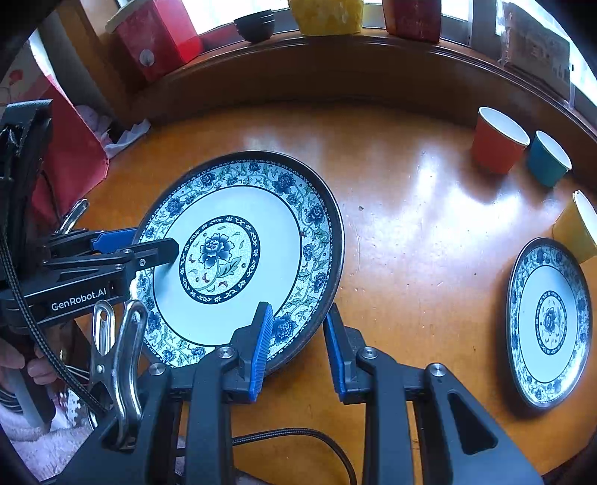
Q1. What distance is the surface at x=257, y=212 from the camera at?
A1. The surface at x=257, y=212 lies at roughly 15.7 centimeters from the camera.

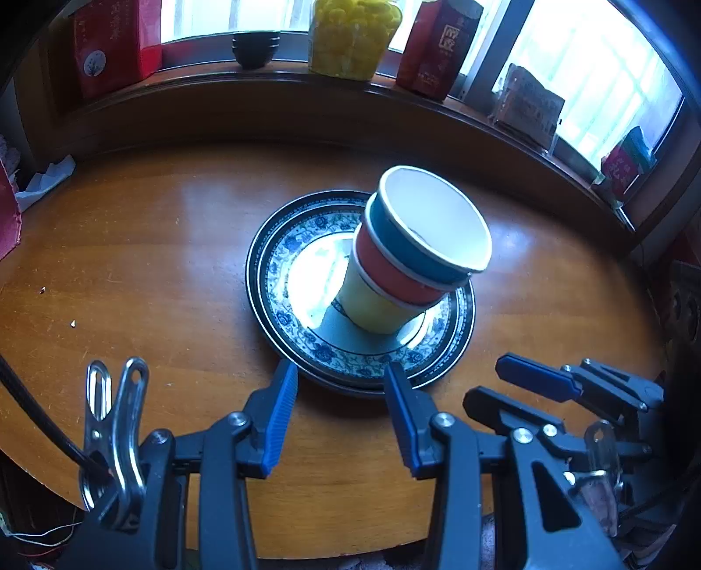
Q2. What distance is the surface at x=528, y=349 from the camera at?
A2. The surface at x=528, y=349 lies at roughly 22.6 centimeters from the camera.

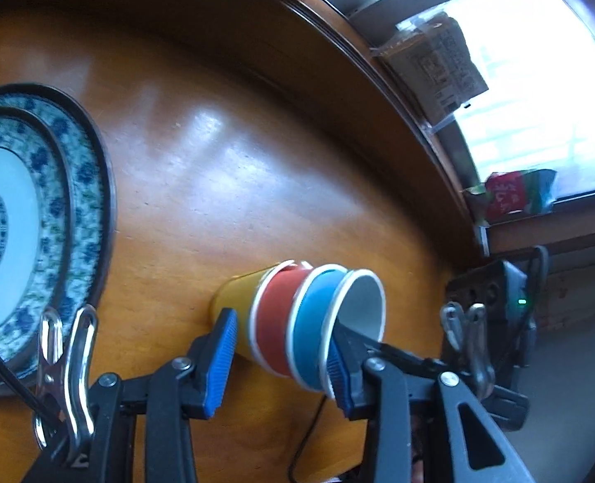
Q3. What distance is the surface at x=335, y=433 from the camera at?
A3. The surface at x=335, y=433 lies at roughly 22.8 centimeters from the camera.

